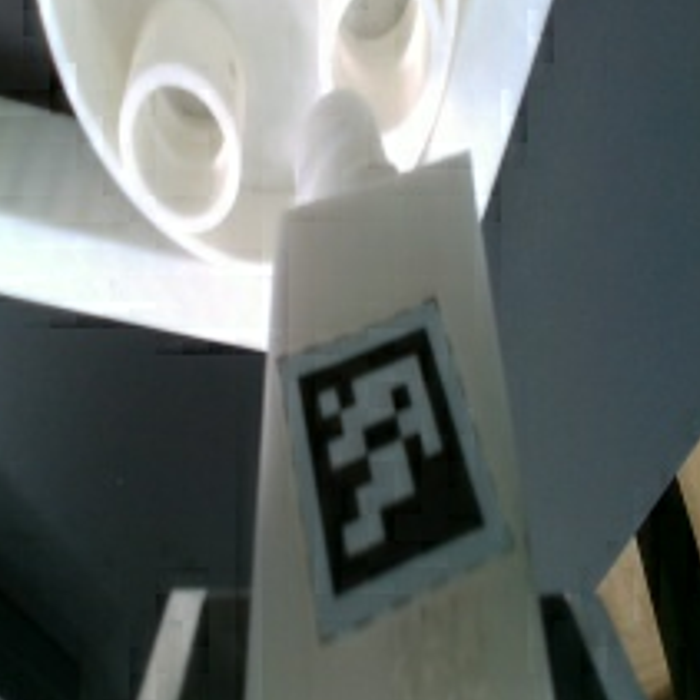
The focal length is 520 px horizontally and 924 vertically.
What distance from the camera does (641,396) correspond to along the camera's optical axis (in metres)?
0.255

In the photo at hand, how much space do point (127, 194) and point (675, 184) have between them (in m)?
0.196

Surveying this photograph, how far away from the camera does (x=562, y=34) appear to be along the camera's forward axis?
170mm

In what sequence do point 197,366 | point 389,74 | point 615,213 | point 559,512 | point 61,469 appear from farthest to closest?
1. point 559,512
2. point 61,469
3. point 197,366
4. point 615,213
5. point 389,74

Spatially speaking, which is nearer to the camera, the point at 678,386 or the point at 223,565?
the point at 678,386

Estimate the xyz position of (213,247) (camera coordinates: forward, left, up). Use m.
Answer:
(0.162, 0.042, 0.018)

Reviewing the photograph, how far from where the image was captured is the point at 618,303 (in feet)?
0.741

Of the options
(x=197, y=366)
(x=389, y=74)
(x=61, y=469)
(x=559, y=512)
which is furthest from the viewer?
(x=559, y=512)

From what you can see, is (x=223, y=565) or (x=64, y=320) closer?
(x=64, y=320)

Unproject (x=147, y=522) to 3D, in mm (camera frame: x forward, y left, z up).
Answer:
(285, 110, -53)

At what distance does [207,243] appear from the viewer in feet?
0.531

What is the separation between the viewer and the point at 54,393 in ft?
0.773

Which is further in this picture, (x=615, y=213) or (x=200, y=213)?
(x=615, y=213)

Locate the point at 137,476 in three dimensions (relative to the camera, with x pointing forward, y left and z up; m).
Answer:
(0.267, 0.108, -0.036)

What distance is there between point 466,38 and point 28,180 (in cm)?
13.1

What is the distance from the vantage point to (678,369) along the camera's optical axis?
0.813 ft

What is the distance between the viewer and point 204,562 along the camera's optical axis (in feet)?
1.008

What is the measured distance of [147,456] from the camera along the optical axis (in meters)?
0.259

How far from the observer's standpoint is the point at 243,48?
0.156 metres

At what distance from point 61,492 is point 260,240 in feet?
0.553

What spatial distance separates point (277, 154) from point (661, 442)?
22.2 cm

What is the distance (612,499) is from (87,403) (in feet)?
0.900

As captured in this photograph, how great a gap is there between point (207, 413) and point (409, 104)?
0.468ft
